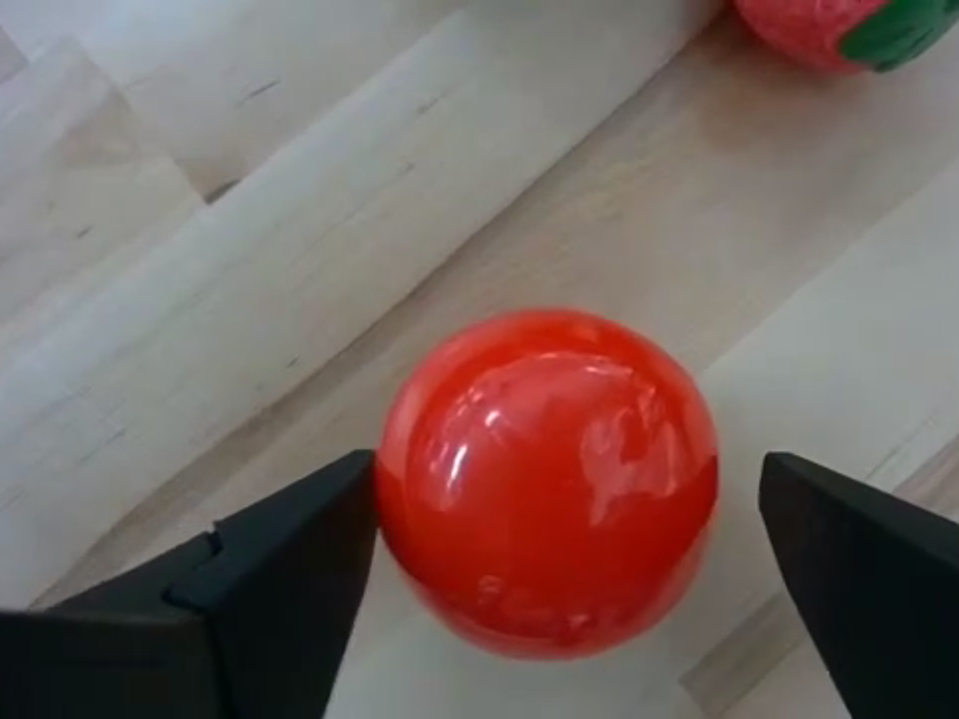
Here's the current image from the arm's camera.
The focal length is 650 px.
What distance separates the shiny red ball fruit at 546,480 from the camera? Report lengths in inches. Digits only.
3.3
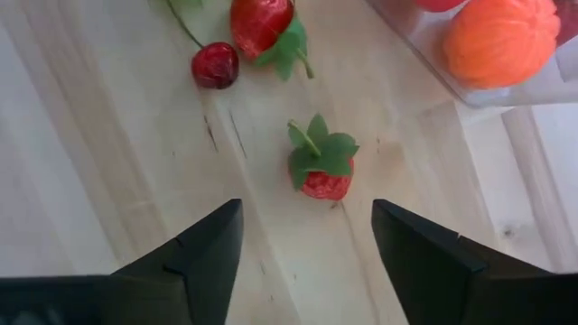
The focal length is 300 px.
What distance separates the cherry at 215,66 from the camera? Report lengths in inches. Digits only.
5.1
